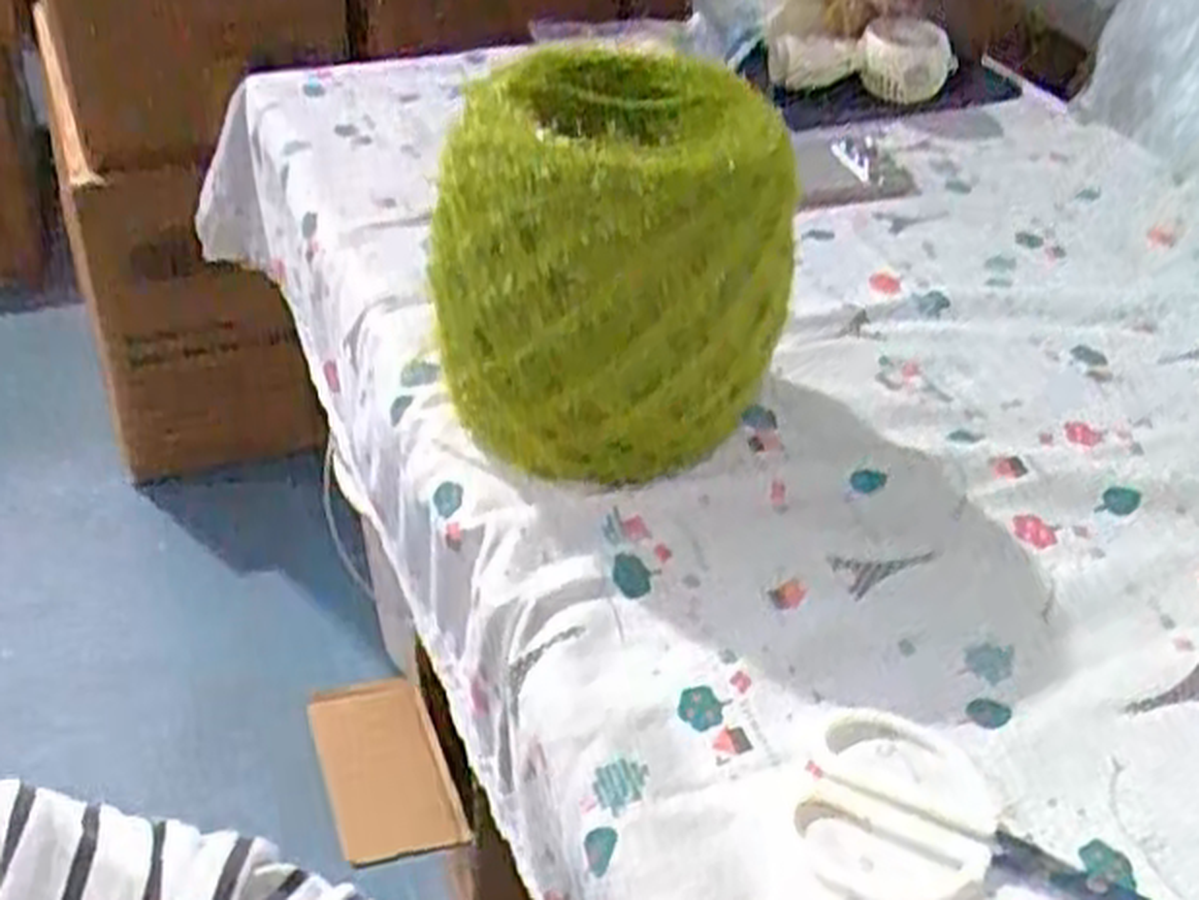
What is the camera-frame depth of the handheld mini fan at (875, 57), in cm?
89.4
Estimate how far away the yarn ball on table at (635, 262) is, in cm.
55.7
